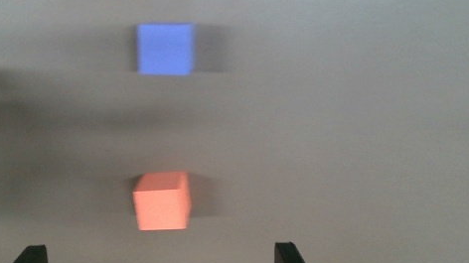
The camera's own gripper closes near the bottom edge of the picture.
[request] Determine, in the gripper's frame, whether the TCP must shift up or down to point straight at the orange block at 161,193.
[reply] down
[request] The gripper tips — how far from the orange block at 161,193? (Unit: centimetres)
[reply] 35.4
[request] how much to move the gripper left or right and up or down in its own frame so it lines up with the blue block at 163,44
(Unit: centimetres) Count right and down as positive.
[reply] -1.4, -10.4
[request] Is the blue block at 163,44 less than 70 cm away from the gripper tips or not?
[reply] yes
